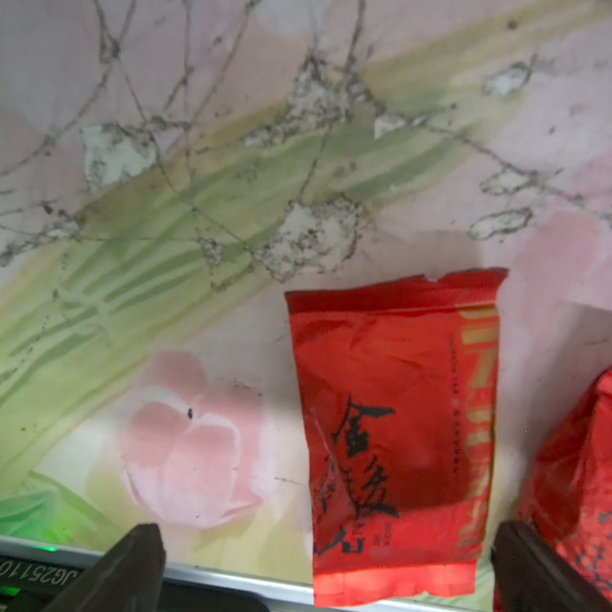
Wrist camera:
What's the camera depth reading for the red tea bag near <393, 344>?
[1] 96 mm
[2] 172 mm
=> 1
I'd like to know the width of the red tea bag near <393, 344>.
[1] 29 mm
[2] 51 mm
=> 2
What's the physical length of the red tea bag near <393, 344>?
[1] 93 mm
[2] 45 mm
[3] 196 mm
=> 1
